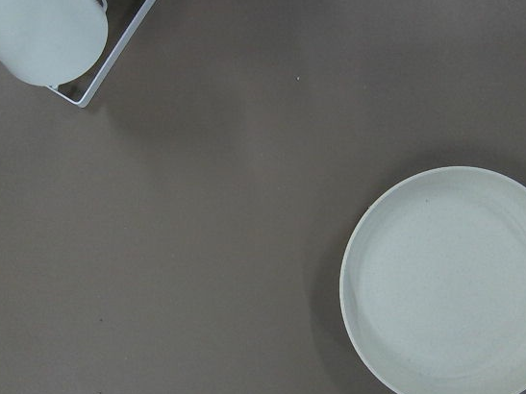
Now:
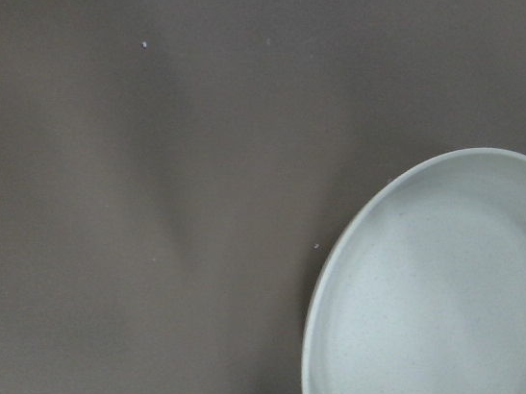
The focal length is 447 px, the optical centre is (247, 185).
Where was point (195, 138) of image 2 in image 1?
[299, 132]
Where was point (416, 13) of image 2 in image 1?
[446, 91]
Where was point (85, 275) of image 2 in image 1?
[228, 185]
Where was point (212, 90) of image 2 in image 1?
[313, 109]
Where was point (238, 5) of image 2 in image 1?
[339, 68]
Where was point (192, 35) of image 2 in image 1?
[311, 79]
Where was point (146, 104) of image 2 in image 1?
[278, 109]
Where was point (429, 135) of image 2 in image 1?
[437, 163]
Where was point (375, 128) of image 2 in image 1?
[403, 150]
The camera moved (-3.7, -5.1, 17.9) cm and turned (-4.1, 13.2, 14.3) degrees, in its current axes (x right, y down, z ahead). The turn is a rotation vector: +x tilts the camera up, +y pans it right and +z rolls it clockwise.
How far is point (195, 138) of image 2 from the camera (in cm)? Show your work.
Match in image 1: (299, 132)
Lens distortion: small
Corrected for the turn = (299, 132) rotated by (4.1, -13.2, -14.3) degrees = (178, 101)
Shift in y = 101 - 138 = -37 px
Pixels from centre = 101 - 185 = -84 px
Depth = (focal length · move down - pixels from centre · move ahead) / shift = (447 · (-5.1) - (-84) · 17.9) / (-37) = (-2279.7 - (-1503.6)) / (-37) = -776.1 / (-37) = 21.0 cm
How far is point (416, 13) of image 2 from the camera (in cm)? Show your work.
Match in image 1: (446, 91)
Lens distortion: small
Corrected for the turn = (446, 91) rotated by (4.1, -13.2, -14.3) degrees = (305, 32)
Shift in x = 305 - 416 = -111 px
Pixels from centre = 305 - 247 = 58 px
Depth = (focal length · move right - pixels from centre · move ahead) / shift = (447 · (-3.7) - 58 · 17.9) / (-111) = (-1653.9 - 1038.2) / (-111) = -2692.1 / (-111) = 24.3 cm
